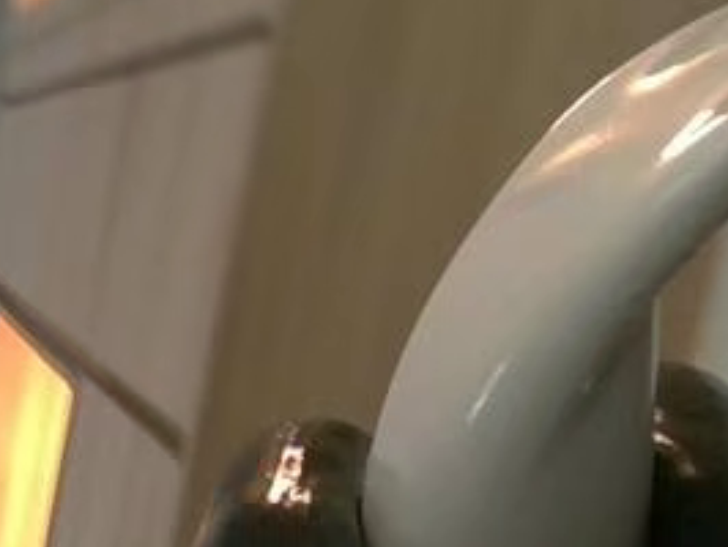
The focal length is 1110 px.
how far is point (154, 220) from point (332, 28) in real life
[a] 57.6 cm
[b] 26.6 cm
[c] 124.4 cm
=> [b]
Is the separation between point (154, 220) and the camera under 200 cm?
[a] Yes
[b] No
=> [a]
Kindly provide the distance between point (179, 337) and point (461, 438).
[a] 79.7 cm
[b] 144.8 cm
=> [a]
Compare point (461, 438) with point (179, 337): which one is closer to the camera?
[a] point (179, 337)
[b] point (461, 438)
=> [b]
What's the distance from my viewpoint to point (600, 203)?
[a] 13.5 cm
[b] 1.6 cm
[c] 6.7 cm
[d] 3.3 cm
=> [c]
For this image, determine the depth of point (332, 28).
[a] 13.4 cm
[b] 44.1 cm
[c] 80.1 cm
[d] 24.3 cm
=> [c]
how far behind point (518, 406), depth-wise, is point (264, 129)?
[a] 38.9 cm
[b] 133.0 cm
[c] 71.9 cm
[d] 245.8 cm
=> [c]
